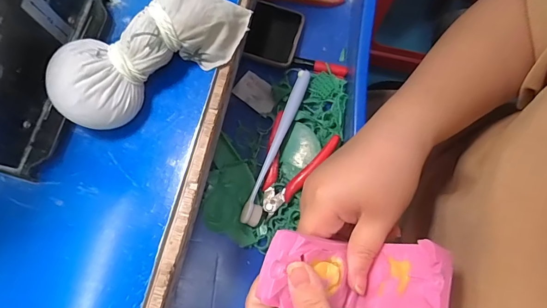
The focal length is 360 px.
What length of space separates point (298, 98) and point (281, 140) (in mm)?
53

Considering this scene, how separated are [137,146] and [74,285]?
0.11 metres

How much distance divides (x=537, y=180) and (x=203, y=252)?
308 millimetres

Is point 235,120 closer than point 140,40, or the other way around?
point 140,40

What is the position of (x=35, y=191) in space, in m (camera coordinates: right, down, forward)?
(-0.180, 0.028, 0.275)

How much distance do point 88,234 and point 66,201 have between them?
0.03m

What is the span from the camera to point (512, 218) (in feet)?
0.75

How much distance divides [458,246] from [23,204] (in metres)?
0.32

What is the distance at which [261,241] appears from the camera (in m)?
0.40

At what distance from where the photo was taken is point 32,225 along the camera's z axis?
0.27m

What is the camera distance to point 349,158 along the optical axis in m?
0.25

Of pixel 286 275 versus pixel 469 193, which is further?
pixel 469 193

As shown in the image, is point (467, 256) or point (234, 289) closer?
point (467, 256)

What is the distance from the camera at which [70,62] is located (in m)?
0.24

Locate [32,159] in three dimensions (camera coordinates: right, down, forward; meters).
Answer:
(-0.175, 0.004, 0.265)

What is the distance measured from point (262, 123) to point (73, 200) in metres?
0.22

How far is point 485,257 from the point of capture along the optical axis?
24.0 cm

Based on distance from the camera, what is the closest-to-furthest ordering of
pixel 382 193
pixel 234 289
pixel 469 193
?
pixel 382 193 < pixel 469 193 < pixel 234 289

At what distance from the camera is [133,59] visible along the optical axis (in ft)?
0.82

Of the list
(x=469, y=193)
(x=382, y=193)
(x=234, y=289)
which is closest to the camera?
(x=382, y=193)

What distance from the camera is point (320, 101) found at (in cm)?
42.5

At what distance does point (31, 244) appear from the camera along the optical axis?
0.27 m

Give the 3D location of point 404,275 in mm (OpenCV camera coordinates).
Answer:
(80, 74, 223)
